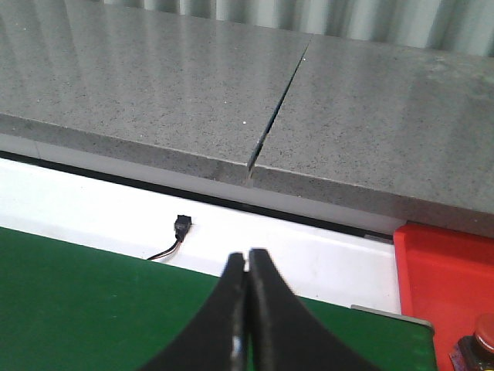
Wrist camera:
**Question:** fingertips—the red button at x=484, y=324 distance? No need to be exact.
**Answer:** The fingertips are 35 cm from the red button at x=484, y=324.

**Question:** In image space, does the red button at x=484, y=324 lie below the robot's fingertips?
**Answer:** Yes.

